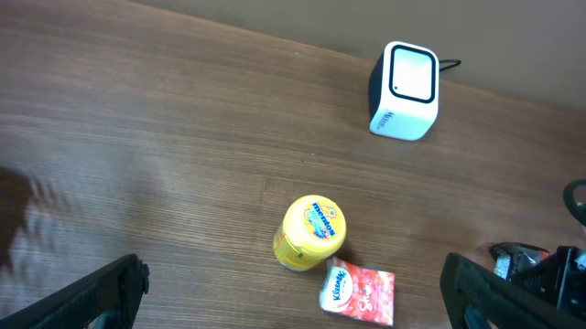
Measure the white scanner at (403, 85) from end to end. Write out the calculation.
Actual span ≈ 14.1 cm
Edges: (402, 139), (405, 43)
Span in pixels = √((405 − 402)² + (139 − 43)²) = 96 px
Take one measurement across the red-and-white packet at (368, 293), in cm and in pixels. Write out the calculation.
Actual span ≈ 7.4 cm
Edges: (324, 282), (393, 300)
Span in pixels = √((393 − 324)² + (300 − 282)²) = 71 px
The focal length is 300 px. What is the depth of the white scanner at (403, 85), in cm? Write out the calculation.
Distance from the camera = focal length × actual span / span in pixels = 300 × 14.1 / 96 = 44.1 cm
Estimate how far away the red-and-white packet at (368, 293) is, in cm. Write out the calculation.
Distance from the camera = focal length × actual span / span in pixels = 300 × 7.4 / 71 = 31.3 cm
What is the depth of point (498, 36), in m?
0.50
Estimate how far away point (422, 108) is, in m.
0.42
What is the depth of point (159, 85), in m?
0.42
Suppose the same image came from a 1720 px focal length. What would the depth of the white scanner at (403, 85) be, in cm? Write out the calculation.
Distance from the camera = focal length × actual span / span in pixels = 1720 × 14.1 / 96 = 252.6 cm
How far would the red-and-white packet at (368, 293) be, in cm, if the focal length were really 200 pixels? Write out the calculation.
Distance from the camera = focal length × actual span / span in pixels = 200 × 7.4 / 71 = 20.8 cm
